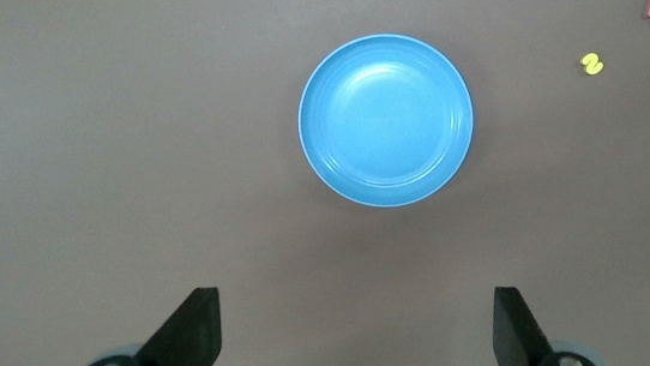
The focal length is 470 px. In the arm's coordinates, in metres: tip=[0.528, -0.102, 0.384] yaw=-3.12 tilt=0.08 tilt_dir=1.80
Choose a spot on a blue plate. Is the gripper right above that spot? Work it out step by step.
Blue plate: pixel (385, 111)
Spot straight below the gripper: (373, 121)
Gap right in the picture ~ 0.014 m
Gap up in the picture ~ 0.012 m
Picture right, in the arm's axes = (cos(yaw), sin(yaw)) = (cos(-3.12), sin(-3.12)) = (-1.000, -0.022)
Picture up, in the arm's axes = (-sin(yaw), cos(yaw)) = (0.022, -1.000)
Move = gap right * picture right + gap up * picture up = 0.014 * (-1.000, -0.022) + 0.012 * (0.022, -1.000) = (-0.014, -0.012) m
Target = tip + move = (0.528, -0.102) + (-0.014, -0.012) = (0.514, -0.114) m
Distance to move = sqrt((-0.014)**2 + (-0.012)**2) = 0.018 m
Lined up (within 0.02 m)? 0.018 < 0.02, so yes
